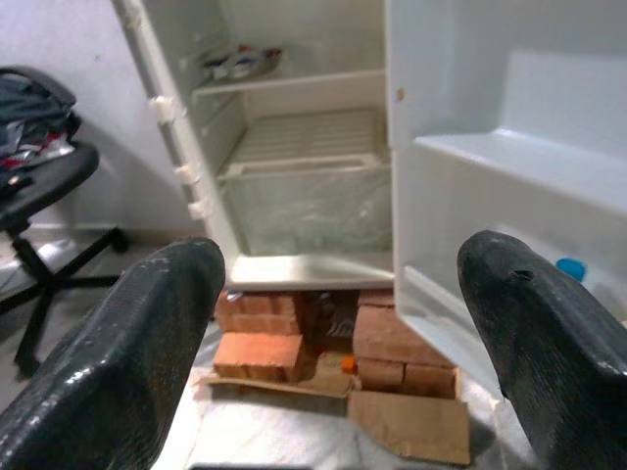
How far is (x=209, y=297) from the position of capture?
0.309 ft

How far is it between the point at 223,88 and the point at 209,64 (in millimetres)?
92

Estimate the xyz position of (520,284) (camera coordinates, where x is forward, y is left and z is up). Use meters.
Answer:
(0.073, -0.038, -0.009)

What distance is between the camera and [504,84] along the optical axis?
1.446ft

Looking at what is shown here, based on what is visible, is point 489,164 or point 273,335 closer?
point 489,164

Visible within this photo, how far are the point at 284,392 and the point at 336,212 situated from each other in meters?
0.450

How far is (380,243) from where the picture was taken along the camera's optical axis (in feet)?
3.002

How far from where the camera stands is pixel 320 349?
1018 millimetres

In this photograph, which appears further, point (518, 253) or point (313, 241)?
point (313, 241)

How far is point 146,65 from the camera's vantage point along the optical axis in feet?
2.110

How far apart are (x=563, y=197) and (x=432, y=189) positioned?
0.182 metres

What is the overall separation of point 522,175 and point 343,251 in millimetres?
566

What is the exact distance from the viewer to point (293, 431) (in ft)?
2.880

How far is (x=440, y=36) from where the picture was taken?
0.466 m

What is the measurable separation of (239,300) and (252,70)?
1.693 feet

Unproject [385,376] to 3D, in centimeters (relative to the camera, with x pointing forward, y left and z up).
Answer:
(85.4, -15.2, -30.7)

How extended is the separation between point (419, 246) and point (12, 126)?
1053mm

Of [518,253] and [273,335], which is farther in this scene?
[273,335]

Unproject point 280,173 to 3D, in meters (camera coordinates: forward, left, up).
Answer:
(0.826, 0.072, 0.126)

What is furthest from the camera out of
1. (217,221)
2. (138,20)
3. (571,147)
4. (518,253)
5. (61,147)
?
(61,147)

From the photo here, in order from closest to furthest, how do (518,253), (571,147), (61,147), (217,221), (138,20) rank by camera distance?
(518,253), (571,147), (138,20), (217,221), (61,147)

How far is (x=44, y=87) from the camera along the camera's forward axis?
108.2 centimetres

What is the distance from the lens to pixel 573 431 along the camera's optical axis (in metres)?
0.062
